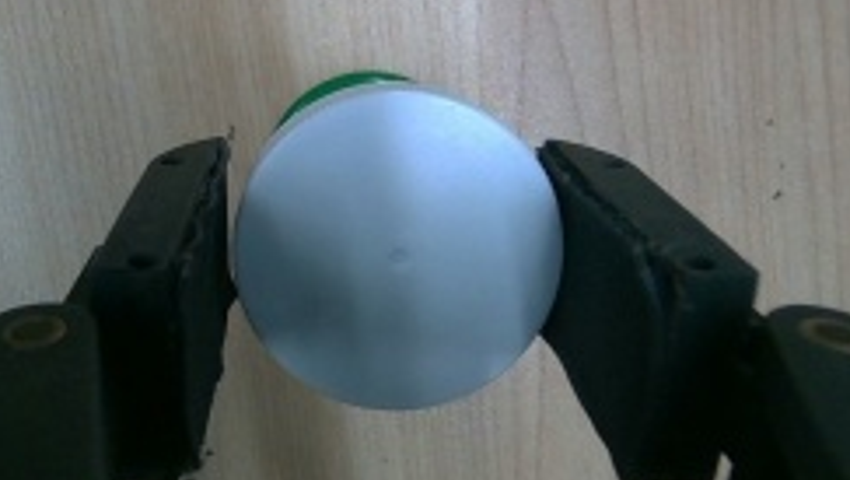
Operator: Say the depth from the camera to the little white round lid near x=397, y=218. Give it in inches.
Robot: Around 3.4 inches.
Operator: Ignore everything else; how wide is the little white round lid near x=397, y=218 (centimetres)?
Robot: Roughly 3.7 centimetres.
